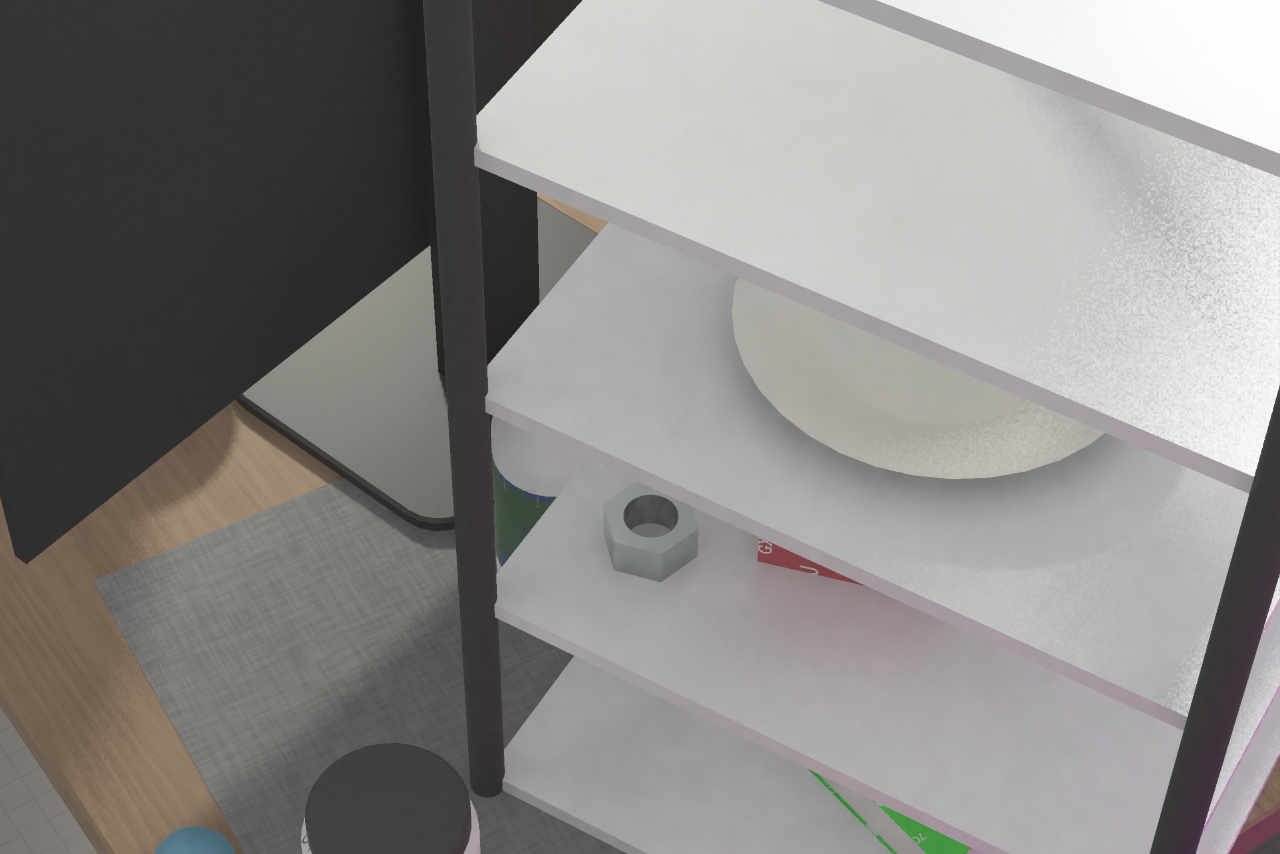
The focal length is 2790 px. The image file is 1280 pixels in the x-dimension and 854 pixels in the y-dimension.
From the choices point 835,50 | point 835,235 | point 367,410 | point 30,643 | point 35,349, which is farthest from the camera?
point 367,410

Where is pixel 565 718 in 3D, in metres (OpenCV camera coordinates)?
(-0.036, 0.142, 1.362)

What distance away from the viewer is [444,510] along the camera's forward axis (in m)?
1.45

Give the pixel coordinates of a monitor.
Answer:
(240, 240)

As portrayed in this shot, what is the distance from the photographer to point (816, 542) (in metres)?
1.08

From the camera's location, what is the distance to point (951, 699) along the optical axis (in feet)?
3.95

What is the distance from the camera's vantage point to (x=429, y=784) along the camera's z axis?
1.22m

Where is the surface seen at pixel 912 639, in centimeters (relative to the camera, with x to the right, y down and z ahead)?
(11.9, 9.3, 122.4)

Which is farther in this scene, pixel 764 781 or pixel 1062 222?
pixel 764 781

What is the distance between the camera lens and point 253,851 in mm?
1321

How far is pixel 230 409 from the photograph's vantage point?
150.3 centimetres

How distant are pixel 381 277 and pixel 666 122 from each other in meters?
0.41

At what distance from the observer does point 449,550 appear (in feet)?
4.73

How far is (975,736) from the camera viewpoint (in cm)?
119.1

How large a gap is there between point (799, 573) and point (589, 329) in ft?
0.55

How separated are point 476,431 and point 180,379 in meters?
0.24

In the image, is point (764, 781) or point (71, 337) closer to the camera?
point (71, 337)

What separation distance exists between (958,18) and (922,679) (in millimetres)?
418
